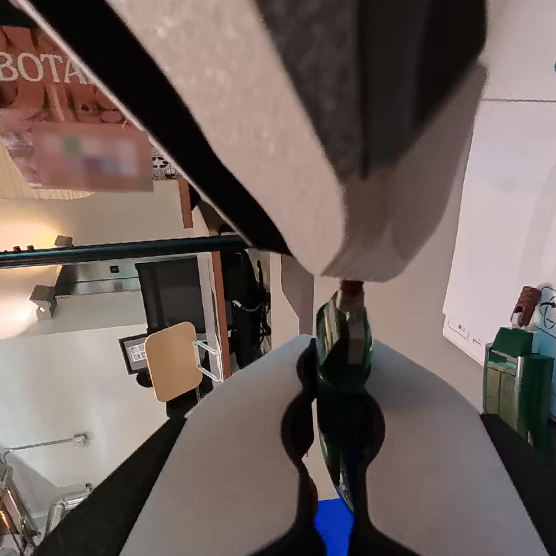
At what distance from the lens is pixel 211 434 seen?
8.8cm

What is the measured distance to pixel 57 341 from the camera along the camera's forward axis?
4860mm

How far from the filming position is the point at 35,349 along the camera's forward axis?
4.84m

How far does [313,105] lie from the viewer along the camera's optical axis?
0.04 metres

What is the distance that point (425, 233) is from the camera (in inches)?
2.54

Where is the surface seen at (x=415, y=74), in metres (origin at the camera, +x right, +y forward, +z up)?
(0.010, 0.036, 0.014)

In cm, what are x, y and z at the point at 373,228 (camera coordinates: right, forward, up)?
(1.1, 5.4, 0.5)

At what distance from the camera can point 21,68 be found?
0.19 m

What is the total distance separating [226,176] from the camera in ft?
0.24

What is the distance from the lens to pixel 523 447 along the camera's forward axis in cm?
7.7

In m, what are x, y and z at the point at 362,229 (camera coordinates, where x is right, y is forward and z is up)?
(0.010, 0.053, 0.005)

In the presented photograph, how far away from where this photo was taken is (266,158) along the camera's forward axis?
5.0 cm
